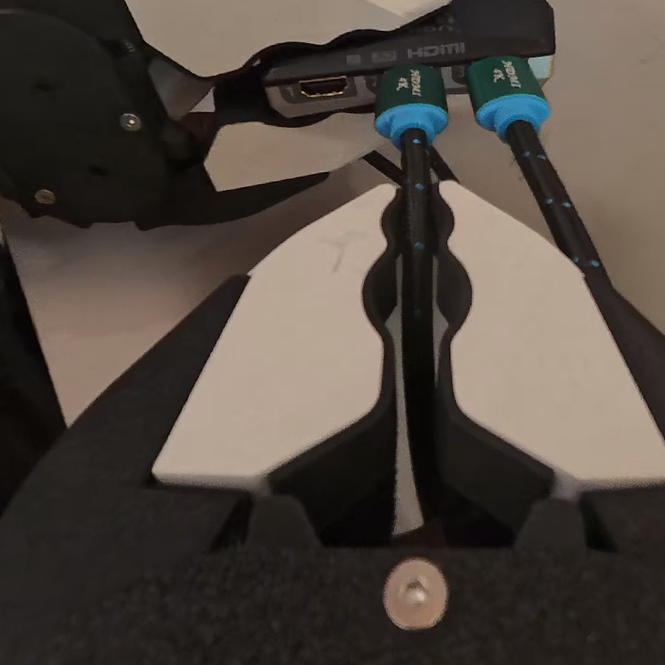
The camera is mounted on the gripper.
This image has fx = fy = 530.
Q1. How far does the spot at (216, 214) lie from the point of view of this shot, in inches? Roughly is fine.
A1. 8in.

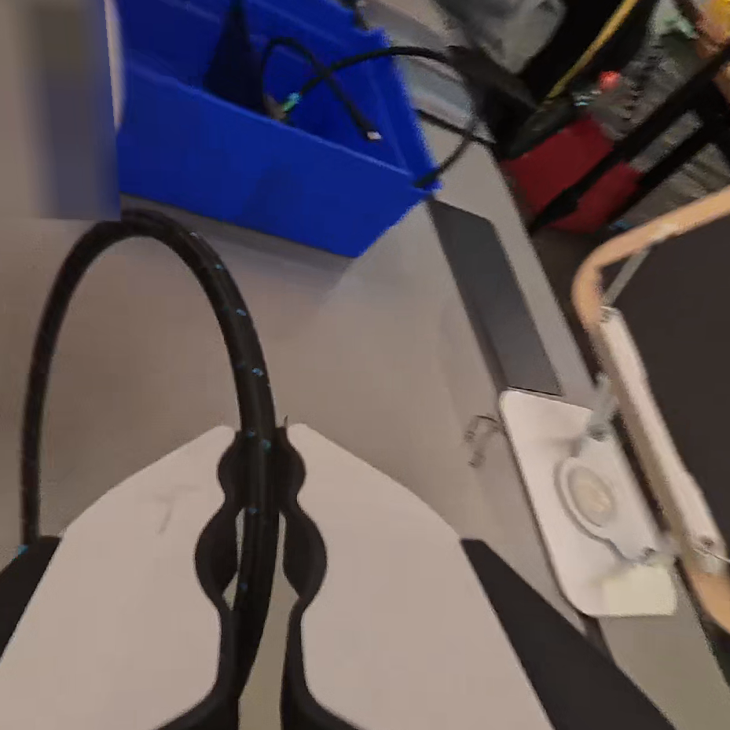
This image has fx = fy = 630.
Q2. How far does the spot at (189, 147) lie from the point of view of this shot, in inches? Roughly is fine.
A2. 19in.

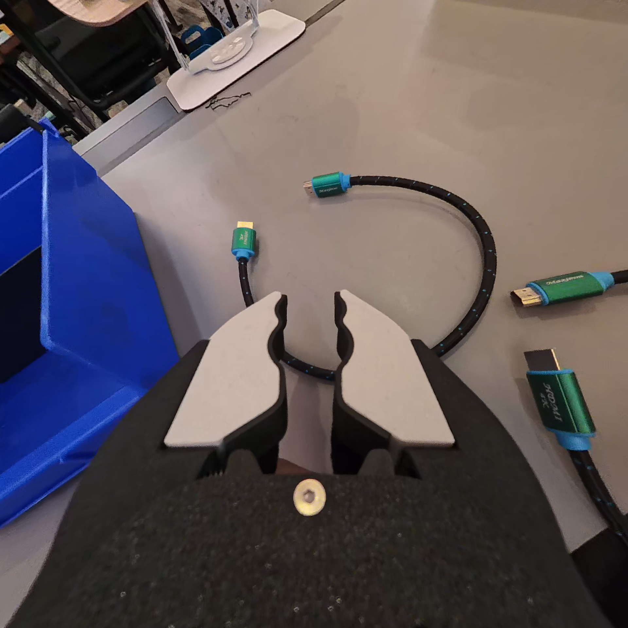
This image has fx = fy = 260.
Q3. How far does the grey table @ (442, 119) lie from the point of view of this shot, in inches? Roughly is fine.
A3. 9in.

